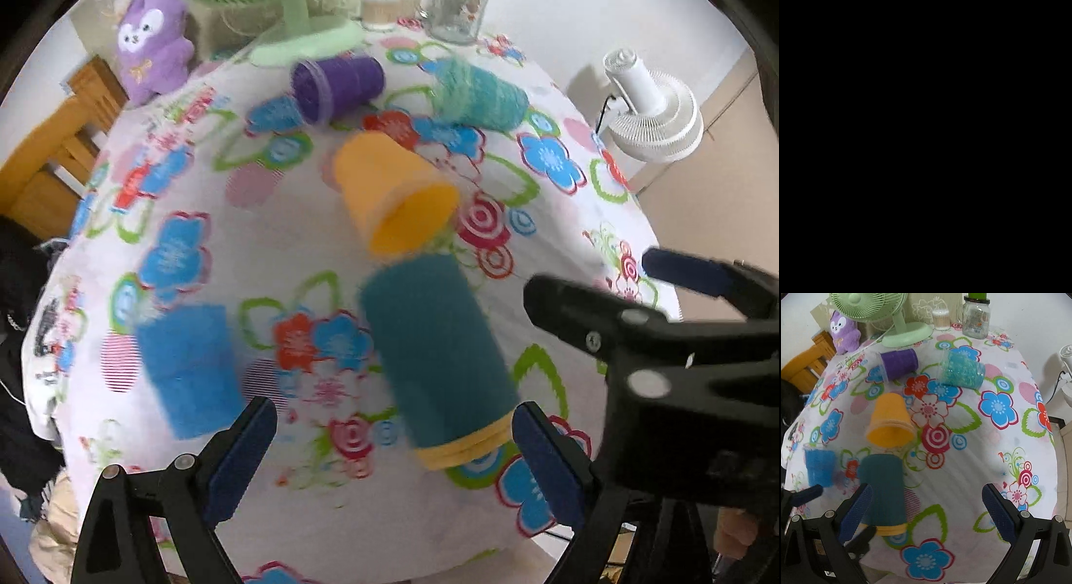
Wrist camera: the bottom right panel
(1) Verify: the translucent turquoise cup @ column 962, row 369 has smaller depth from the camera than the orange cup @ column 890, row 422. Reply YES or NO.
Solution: NO
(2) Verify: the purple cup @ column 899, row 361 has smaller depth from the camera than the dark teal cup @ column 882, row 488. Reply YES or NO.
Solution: NO
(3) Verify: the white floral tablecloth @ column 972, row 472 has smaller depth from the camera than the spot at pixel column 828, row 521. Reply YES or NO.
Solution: NO
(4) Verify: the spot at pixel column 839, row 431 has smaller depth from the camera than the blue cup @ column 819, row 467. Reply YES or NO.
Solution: NO
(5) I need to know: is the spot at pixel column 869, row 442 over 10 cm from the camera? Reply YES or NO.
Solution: YES
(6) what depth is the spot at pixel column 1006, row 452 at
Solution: It's roughly 199 mm from the lens.
